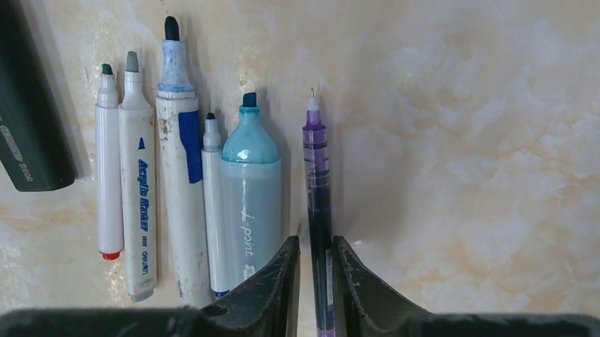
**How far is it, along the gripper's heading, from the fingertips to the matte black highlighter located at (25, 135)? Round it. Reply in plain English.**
The forward distance from the fingertips along the gripper's axis to the matte black highlighter located at (25, 135) is 2 cm.

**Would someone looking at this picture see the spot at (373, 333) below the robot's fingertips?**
Yes.

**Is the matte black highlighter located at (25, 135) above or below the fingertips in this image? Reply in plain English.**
The matte black highlighter located at (25, 135) appears above the fingertips in the image.

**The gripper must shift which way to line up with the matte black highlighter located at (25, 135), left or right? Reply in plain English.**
Relative to the end effector, the matte black highlighter located at (25, 135) falls on the left.

